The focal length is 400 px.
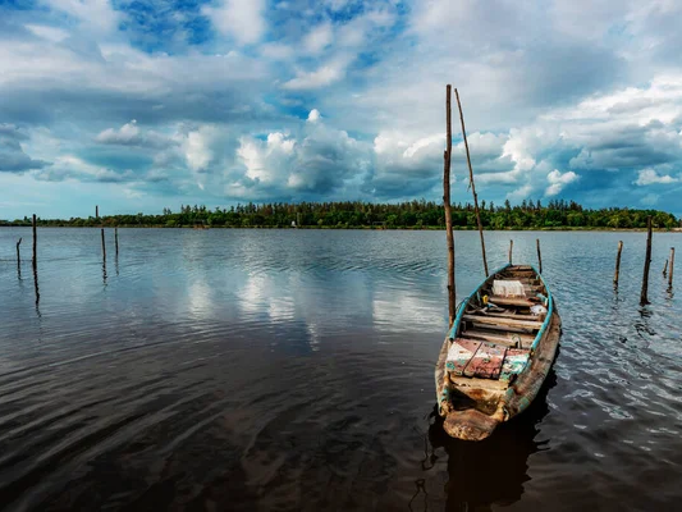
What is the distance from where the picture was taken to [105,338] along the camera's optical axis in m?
14.2

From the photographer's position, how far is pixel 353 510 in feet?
19.5

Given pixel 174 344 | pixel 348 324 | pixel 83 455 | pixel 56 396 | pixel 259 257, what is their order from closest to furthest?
pixel 83 455, pixel 56 396, pixel 174 344, pixel 348 324, pixel 259 257

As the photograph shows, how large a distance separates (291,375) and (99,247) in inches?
2557

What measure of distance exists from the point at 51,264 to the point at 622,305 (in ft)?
153

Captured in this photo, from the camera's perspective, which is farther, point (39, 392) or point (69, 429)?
point (39, 392)

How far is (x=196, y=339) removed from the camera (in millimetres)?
14228

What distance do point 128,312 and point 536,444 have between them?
1713 cm

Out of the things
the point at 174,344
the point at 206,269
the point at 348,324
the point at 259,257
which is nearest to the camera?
the point at 174,344

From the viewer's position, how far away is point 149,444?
24.7ft

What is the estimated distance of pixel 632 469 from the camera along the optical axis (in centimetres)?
683

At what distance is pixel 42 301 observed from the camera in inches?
816

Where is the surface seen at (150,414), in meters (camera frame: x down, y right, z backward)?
(3.43, -4.12, -8.70)

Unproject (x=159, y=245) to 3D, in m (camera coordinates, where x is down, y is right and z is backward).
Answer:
(-1.88, -32.35, -71.58)

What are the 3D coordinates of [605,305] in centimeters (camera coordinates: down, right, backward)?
(269, 1440, -2108)

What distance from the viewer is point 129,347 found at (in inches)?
522

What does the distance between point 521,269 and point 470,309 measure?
11.0 metres

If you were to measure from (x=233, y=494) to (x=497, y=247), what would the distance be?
230 ft

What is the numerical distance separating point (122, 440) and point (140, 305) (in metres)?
13.7

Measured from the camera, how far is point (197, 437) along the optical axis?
7.80 m

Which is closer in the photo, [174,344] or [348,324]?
[174,344]

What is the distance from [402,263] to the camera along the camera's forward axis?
138 feet
